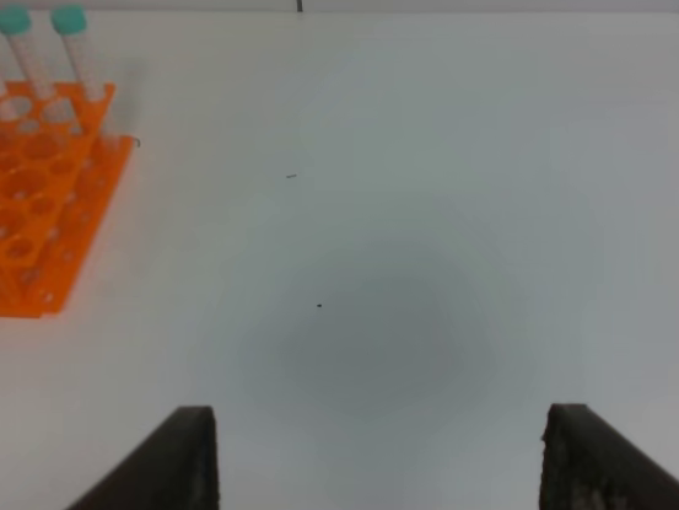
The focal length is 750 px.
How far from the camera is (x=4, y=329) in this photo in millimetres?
456

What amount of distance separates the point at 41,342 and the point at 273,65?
0.30 metres

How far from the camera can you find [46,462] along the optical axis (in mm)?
398

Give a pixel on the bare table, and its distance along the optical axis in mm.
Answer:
(452, 215), 510 mm

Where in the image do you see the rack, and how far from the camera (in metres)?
(22, 215), 0.443 metres

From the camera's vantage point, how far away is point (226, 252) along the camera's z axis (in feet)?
1.62

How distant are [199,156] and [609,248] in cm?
29.6

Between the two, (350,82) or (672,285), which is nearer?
(672,285)

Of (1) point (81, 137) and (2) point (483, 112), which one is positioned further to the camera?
(2) point (483, 112)

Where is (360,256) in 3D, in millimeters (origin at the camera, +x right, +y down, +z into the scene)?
(14, 1, 488)

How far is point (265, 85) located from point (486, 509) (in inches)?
15.02

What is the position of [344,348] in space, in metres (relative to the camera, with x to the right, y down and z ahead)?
(0.003, 0.055, 0.440)

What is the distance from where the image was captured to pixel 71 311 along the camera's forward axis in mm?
464

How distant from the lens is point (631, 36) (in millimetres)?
647

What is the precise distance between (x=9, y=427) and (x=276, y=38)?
39.3cm

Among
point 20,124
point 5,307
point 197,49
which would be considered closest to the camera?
point 5,307

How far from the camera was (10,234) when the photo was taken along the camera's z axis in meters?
0.44

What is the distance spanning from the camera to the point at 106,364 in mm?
438

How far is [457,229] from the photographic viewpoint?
50.1 centimetres
